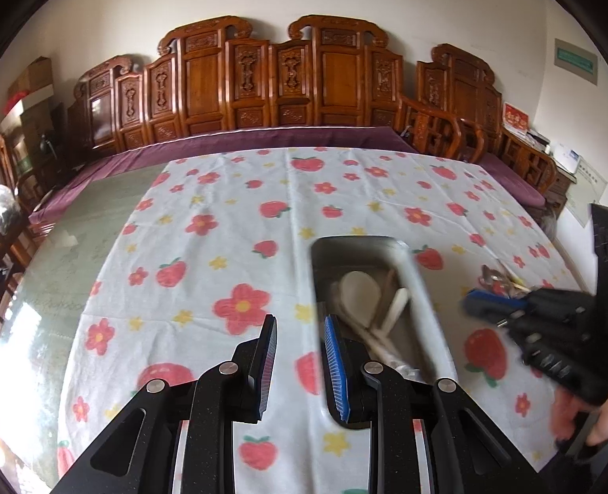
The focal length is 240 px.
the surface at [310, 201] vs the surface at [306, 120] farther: surface at [306, 120]
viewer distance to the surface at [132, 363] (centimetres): 20.9
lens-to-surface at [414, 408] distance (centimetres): 6.2
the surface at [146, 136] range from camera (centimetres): 106.6
